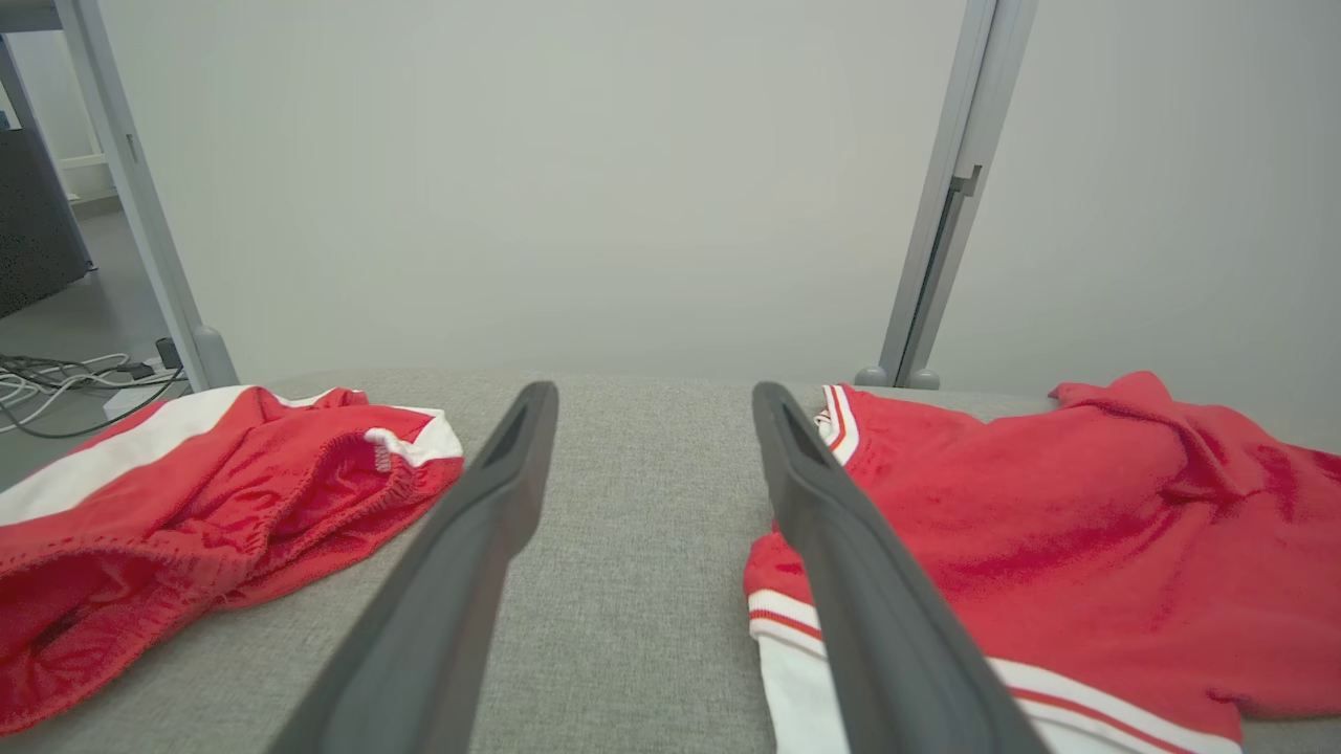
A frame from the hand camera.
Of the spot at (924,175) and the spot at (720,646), the spot at (924,175) is higher.
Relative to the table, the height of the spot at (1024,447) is 0.04 meters.
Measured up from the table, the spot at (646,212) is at 0.08 meters.
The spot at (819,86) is 0.21 meters above the table.
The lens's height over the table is 0.18 meters.
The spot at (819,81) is 0.22 meters above the table.
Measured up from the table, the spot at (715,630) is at 0.00 meters.
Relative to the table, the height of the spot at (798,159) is 0.14 meters.
